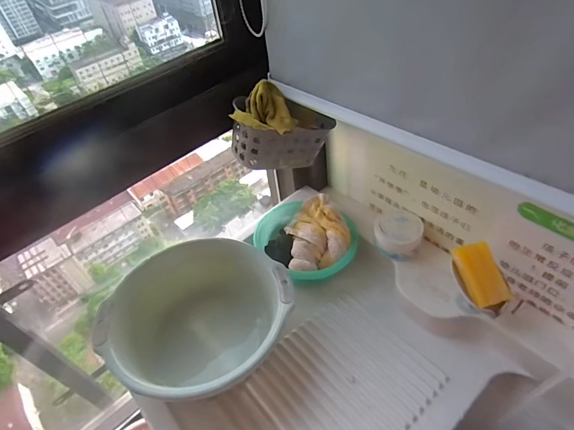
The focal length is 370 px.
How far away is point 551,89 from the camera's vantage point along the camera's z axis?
1.316 feet

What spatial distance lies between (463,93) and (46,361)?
1.302 m

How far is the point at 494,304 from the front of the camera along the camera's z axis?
62.5 cm

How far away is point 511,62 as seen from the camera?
0.431 metres

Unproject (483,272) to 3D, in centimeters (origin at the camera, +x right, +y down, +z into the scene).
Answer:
(33.9, 9.8, 64.3)

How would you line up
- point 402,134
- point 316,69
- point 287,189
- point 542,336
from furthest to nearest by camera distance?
point 287,189, point 542,336, point 316,69, point 402,134

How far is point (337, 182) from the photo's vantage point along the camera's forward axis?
0.953 metres

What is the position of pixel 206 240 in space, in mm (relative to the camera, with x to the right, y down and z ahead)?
(-177, 57, 823)

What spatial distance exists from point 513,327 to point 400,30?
55.0 cm

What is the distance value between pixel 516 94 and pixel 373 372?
495 mm

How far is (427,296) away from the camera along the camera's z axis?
72.7 centimetres

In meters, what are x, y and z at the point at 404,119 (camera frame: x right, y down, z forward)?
(0.169, -0.137, 0.536)

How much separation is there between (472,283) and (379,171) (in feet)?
0.946

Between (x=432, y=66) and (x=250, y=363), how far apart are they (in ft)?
1.632

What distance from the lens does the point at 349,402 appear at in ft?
2.072

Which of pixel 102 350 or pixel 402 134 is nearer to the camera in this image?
pixel 402 134

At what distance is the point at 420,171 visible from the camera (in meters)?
0.715

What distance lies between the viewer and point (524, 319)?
675 millimetres

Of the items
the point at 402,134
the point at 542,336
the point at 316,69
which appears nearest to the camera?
the point at 402,134

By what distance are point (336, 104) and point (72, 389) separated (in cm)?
108.5

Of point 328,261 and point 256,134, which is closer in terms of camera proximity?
point 256,134

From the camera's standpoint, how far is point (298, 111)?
27.63 inches

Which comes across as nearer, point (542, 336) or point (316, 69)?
point (316, 69)
